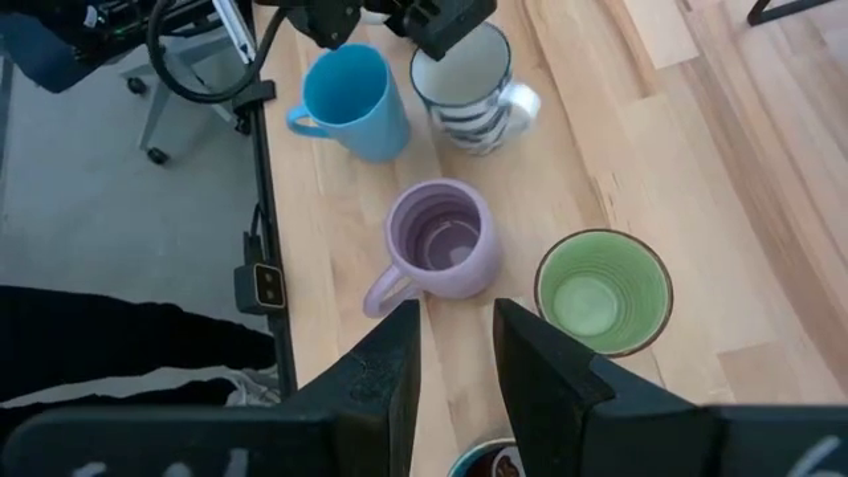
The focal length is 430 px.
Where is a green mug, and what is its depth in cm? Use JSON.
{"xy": [604, 296], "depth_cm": 37.7}
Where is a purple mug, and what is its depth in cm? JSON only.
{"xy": [443, 244], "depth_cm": 42.0}
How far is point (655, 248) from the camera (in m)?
0.384
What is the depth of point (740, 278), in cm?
36.1
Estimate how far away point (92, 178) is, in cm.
175.7
